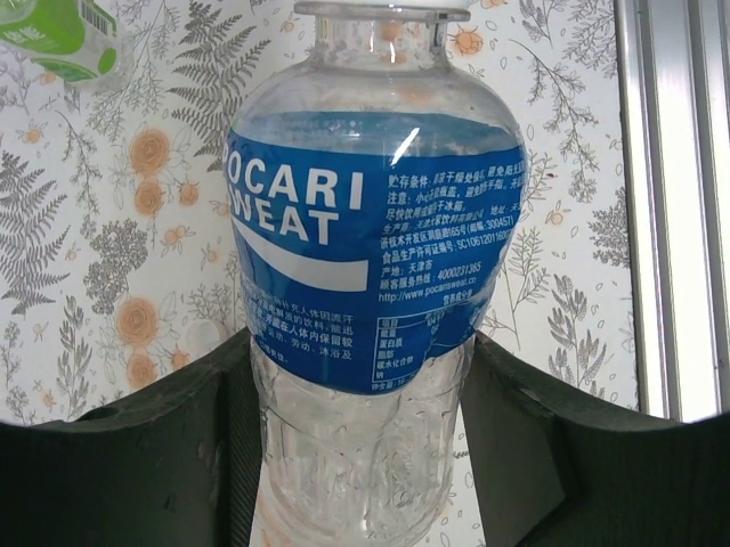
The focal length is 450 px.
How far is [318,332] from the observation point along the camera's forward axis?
0.085 m

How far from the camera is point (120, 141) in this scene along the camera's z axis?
1.292 ft

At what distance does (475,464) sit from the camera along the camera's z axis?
0.391 feet

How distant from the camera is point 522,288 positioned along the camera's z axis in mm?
308

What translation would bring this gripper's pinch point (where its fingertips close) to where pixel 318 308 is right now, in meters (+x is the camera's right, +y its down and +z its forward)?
(-0.009, -0.013, -0.067)

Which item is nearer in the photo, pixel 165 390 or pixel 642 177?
pixel 165 390

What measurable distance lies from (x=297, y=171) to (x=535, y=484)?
0.066 metres

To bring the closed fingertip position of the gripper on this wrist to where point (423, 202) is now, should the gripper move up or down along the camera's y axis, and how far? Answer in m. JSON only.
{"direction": "up", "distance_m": 0.031}

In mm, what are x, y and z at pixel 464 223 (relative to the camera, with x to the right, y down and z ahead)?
(19, -9, 80)

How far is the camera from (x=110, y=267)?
1.266 ft

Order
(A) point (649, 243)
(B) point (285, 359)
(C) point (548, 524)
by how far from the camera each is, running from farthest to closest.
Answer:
1. (A) point (649, 243)
2. (B) point (285, 359)
3. (C) point (548, 524)

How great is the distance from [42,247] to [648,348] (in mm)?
497

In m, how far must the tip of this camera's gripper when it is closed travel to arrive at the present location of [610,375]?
0.222

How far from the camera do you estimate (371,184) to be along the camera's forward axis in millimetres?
72

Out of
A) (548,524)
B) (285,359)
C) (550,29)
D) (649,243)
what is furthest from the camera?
(550,29)

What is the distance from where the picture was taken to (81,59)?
1.159ft

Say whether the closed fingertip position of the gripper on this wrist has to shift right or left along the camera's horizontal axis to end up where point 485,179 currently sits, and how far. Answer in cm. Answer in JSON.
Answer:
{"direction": "right", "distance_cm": 2.1}

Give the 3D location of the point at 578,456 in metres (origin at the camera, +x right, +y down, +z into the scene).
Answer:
(0.029, 0.024, 0.059)

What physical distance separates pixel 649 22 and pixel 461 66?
0.127 meters

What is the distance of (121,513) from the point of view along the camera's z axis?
0.063 meters

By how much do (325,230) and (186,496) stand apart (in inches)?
2.10

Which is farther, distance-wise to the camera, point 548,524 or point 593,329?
point 593,329

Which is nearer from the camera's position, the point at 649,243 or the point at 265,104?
the point at 265,104

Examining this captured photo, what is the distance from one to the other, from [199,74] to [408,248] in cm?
37.7

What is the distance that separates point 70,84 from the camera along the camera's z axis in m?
0.413

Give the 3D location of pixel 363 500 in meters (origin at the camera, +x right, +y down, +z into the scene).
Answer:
(0.001, 0.058, 0.113)

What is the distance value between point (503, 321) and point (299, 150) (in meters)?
0.265
